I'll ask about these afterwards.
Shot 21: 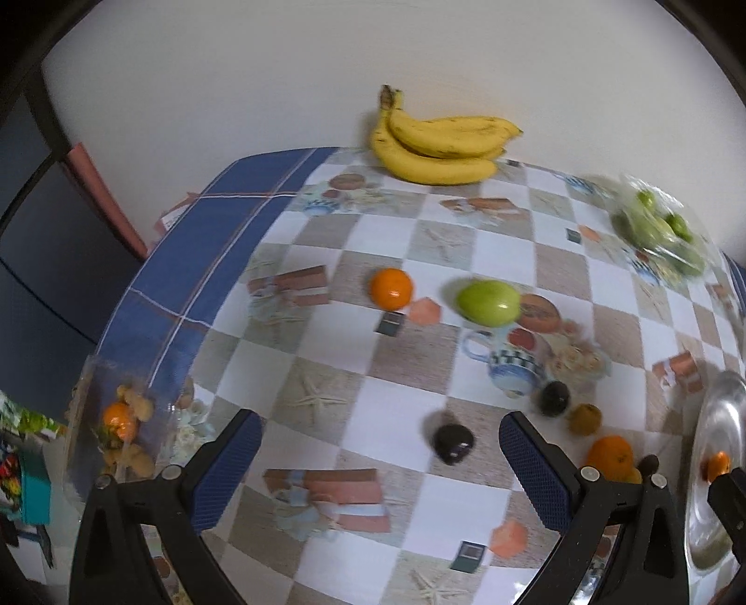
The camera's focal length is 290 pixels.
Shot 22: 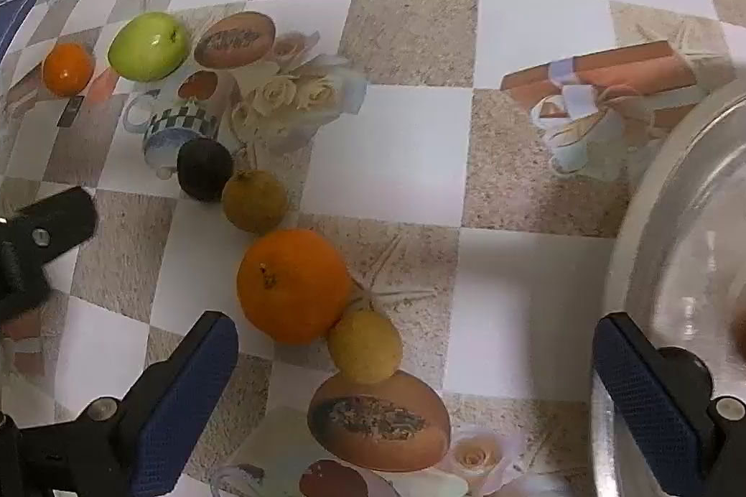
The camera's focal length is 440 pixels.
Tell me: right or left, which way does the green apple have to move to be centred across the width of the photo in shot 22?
right

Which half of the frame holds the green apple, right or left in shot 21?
right

